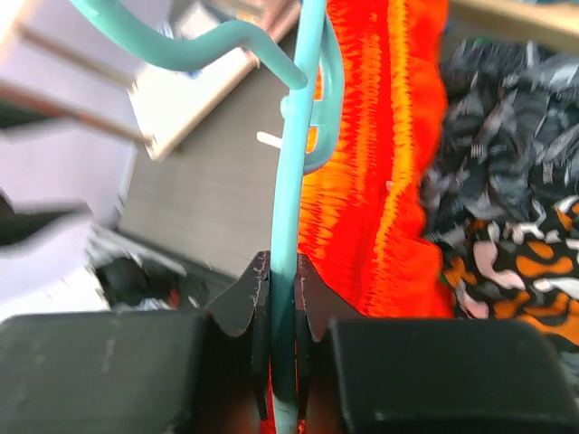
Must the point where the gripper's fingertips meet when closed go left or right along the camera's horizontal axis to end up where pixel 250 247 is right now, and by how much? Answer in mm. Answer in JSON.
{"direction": "left", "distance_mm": 67}

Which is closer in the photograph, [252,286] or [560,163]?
[252,286]

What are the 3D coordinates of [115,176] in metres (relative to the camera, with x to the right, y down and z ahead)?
(-0.429, -0.098, 0.861)

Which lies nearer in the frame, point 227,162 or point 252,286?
point 252,286

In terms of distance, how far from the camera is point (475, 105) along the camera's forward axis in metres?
0.362

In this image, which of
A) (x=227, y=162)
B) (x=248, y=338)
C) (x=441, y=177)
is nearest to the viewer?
(x=248, y=338)

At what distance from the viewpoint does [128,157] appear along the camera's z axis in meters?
0.834

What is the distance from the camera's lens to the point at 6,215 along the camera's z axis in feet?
0.980

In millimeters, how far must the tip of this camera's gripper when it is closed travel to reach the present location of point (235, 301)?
61

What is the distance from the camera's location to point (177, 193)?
725 millimetres

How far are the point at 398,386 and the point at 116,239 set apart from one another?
885mm

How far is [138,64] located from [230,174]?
429mm

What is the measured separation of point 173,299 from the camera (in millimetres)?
666

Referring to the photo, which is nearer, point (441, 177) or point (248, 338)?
point (248, 338)

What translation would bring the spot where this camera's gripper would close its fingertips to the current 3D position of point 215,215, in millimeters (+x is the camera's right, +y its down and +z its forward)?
(-137, -20, 513)

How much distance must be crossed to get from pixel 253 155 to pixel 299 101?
0.523 meters

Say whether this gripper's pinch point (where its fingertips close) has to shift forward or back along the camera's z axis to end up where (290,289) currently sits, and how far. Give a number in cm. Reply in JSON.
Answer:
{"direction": "back", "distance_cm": 3.8}

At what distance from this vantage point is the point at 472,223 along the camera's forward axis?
0.404 m

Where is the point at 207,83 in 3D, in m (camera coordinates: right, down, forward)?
(-0.147, -0.235, 0.622)

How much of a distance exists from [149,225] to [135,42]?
741mm

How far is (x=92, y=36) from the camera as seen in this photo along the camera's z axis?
0.752 m

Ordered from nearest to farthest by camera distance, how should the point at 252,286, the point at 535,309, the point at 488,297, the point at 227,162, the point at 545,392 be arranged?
1. the point at 545,392
2. the point at 252,286
3. the point at 535,309
4. the point at 488,297
5. the point at 227,162

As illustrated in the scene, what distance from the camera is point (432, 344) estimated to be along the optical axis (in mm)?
33

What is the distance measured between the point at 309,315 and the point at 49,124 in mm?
370

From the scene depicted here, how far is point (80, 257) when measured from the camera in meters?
0.851

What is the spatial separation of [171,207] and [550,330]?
64.9 centimetres

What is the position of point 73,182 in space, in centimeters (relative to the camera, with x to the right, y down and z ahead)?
(-49.0, -7.8, 79.3)
